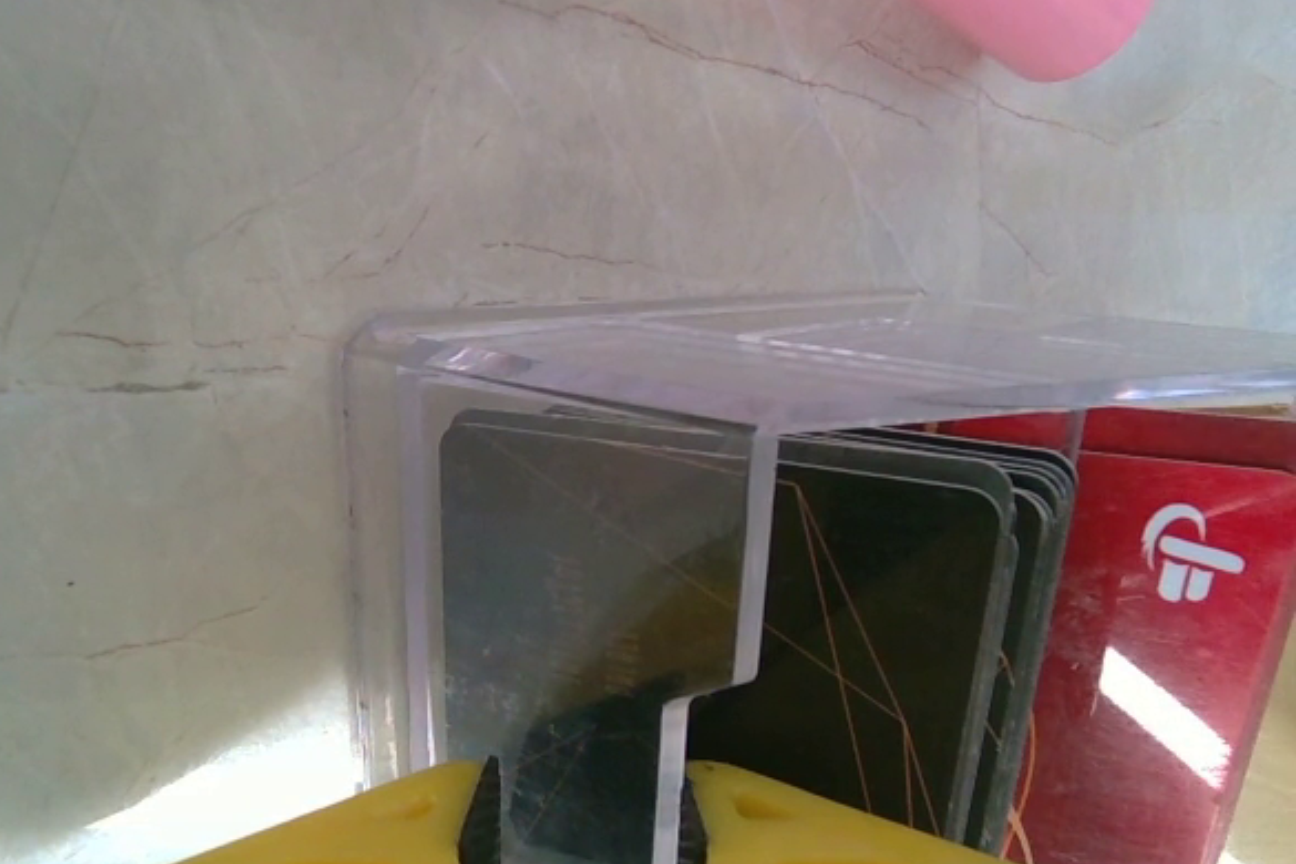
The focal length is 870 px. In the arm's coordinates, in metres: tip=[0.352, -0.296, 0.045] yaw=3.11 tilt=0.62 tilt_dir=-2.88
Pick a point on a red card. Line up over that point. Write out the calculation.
Red card: pixel (1175, 654)
Where the gripper would land: (581, 808)
Gap right in the image ~ 0.055 m
Gap up in the image ~ 0.016 m
Image right, in the arm's axes = (cos(yaw), sin(yaw)) = (cos(3.11), sin(3.11)) = (-1.000, 0.032)
Image up, in the arm's axes = (-sin(yaw), cos(yaw)) = (-0.032, -1.000)
Move = gap right * image right + gap up * image up = 0.055 * (-1.000, 0.032) + 0.016 * (-0.032, -1.000) = (-0.056, -0.014) m
New position = tip + move = (0.352, -0.296) + (-0.056, -0.014) = (0.296, -0.310) m
Length of the move = sqrt((-0.056)**2 + (-0.014)**2) = 0.058 m
Already lined up (within 0.02 m)? 0.058 >= 0.02, so no
